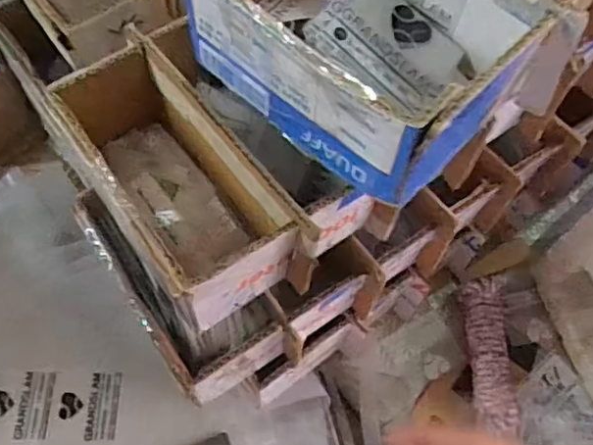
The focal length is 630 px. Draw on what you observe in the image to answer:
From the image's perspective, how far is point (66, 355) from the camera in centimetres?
56.0

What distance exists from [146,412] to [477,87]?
0.40 metres

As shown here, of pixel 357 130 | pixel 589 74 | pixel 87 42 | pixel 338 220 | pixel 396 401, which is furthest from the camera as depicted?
pixel 396 401

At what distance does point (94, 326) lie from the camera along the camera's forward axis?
0.56m

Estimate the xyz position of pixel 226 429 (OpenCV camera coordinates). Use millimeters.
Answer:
(-59, 176, 534)

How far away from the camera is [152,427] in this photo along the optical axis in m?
0.54

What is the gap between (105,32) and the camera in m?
0.41

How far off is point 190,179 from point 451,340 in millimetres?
281

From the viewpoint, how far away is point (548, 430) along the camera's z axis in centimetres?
52.1

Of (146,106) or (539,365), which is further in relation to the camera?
(539,365)

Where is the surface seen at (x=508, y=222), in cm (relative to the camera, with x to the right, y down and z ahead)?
(18.8, 0.0, 55.9)

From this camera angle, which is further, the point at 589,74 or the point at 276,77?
the point at 589,74

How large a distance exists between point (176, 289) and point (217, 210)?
0.09m

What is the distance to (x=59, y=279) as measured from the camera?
0.58 m

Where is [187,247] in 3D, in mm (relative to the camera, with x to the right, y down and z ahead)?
(-67, 15, 388)

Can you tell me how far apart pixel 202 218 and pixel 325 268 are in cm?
11.1

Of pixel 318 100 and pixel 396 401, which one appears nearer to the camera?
pixel 318 100

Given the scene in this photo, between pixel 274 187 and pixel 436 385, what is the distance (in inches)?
11.10

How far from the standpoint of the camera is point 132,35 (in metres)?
0.39

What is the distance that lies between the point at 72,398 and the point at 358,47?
15.62 inches

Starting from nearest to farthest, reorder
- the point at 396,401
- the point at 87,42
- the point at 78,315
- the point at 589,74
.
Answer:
the point at 87,42 → the point at 589,74 → the point at 396,401 → the point at 78,315

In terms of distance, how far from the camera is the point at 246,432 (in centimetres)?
53.3

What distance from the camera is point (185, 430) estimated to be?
53.6 centimetres
